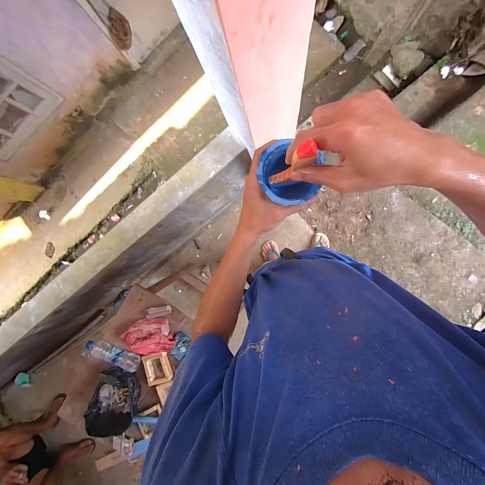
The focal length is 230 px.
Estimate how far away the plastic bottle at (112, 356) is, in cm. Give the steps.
Opposite edges: (84, 344), (139, 365)
True size ≈ 25.0 cm
Size in the image = √((139 − 84)² + (365 − 344)²) = 59 px
Depth = focal length × true size / size in the image = 230 × 25.0 / 59 = 97.5 cm
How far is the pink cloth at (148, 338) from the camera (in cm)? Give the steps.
Opposite edges: (120, 338), (174, 333)
True size ≈ 22.3 cm
Size in the image = √((174 − 120)² + (338 − 333)²) = 54 px
Depth = focal length × true size / size in the image = 230 × 22.3 / 54 = 95.0 cm
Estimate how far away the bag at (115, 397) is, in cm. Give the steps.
Opposite edges: (121, 368), (92, 437)
True size ≈ 30.5 cm
Size in the image = √((121 − 92)² + (437 − 368)²) = 75 px
Depth = focal length × true size / size in the image = 230 × 30.5 / 75 = 93.5 cm
